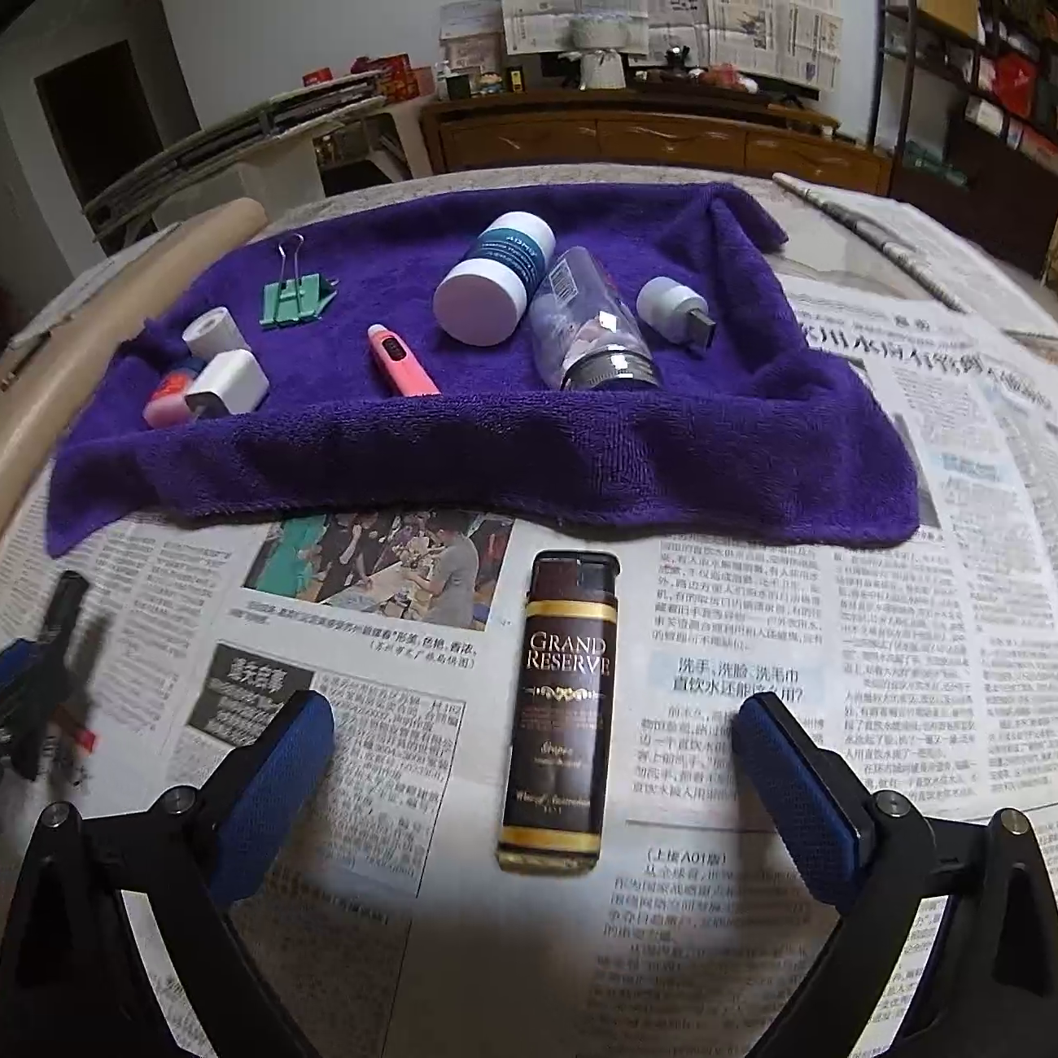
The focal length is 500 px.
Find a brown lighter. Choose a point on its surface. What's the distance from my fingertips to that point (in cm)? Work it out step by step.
Where the fingertips would meet: at (539, 694), depth ≈ 12.9 cm
Brown lighter: at (554, 806), depth ≈ 9.9 cm
Ahead = object depth − fingertip depth = 9.9 − 12.9 = -3.0 cm
Right of the fingertips ≈ 0.3 cm
Down from the fingertips ≈ 1.7 cm
Straight-line distance = √(ahead² + right² + down²) = √((-3.0)² + 0.3² + 1.7²) = 3.5 cm
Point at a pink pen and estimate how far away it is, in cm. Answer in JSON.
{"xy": [391, 354], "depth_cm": 17.7}
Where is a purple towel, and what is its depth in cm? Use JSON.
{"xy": [762, 439], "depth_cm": 11.8}
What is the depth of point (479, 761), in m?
0.115
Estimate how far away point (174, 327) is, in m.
0.226
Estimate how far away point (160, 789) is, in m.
0.112
